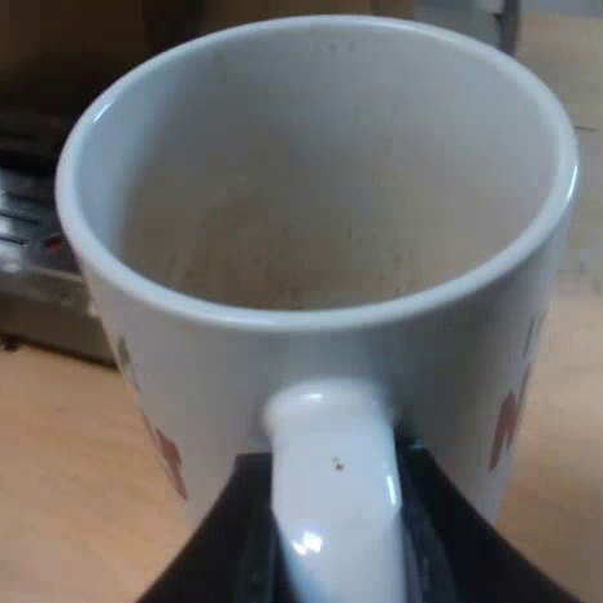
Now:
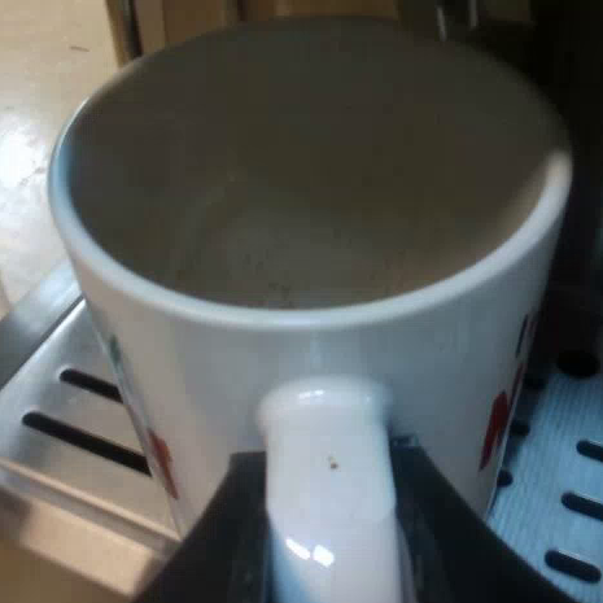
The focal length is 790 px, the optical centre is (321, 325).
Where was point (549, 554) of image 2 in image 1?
hidden
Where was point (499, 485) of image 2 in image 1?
hidden
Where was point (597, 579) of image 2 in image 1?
hidden
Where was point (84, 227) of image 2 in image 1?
on the gripper
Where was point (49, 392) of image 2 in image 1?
out of view
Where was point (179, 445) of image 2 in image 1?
moved
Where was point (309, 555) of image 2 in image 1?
moved
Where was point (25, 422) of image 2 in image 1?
out of view
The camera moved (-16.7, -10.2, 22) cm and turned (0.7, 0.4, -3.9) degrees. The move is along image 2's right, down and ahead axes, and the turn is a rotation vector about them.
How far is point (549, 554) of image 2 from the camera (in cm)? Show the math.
Same point in image 1: hidden, so can't triangulate
Estimated depth ≈ 18.0 cm
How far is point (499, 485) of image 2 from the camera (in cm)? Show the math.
Same point in image 1: hidden, so can't triangulate
Estimated depth ≈ 19.2 cm
